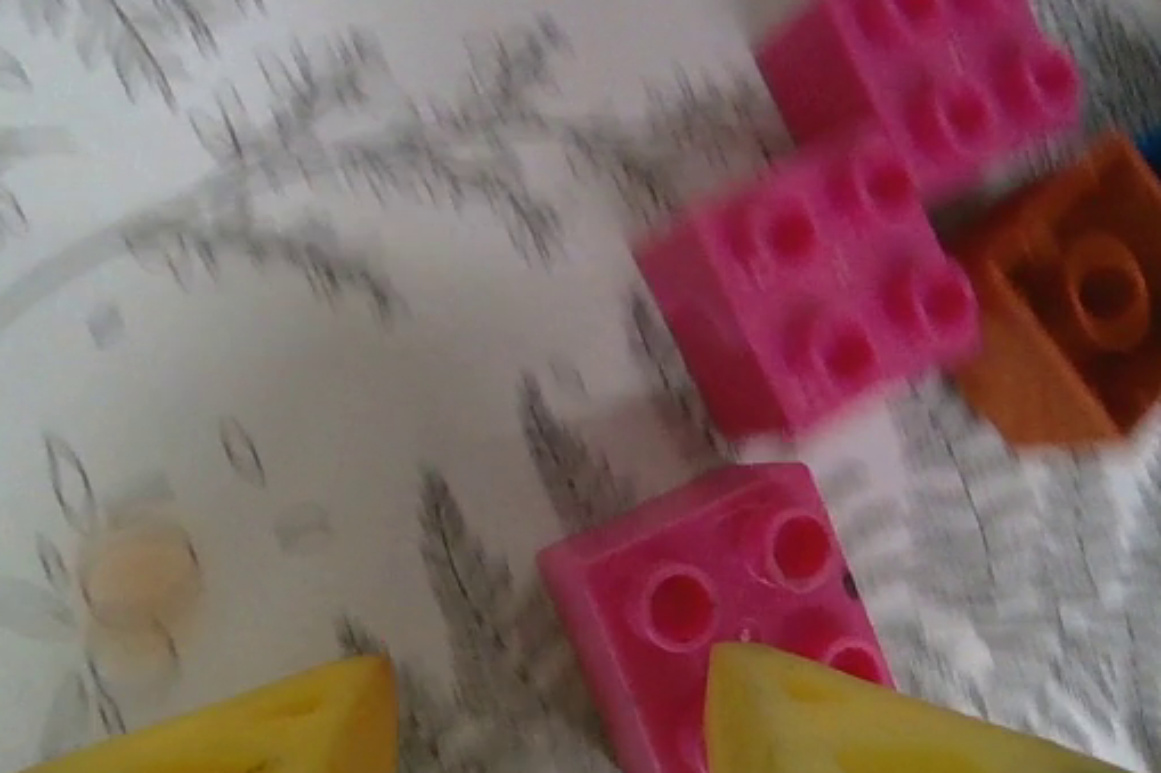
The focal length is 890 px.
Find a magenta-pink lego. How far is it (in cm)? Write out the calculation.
Pixel: (733, 557)
Edge pixels: (591, 690), (853, 584)
Size in the image = √((853 - 591)² + (690 - 584)²) = 283 px
Real size ≈ 3.5 cm
Distance from the camera = focal length × real size / size in the image = 890 × 3.5 / 283 = 11.0 cm
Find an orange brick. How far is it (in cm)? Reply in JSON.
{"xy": [1102, 290], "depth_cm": 12.3}
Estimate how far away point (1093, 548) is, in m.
0.140
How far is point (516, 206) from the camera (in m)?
0.122
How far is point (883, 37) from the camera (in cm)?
11.5
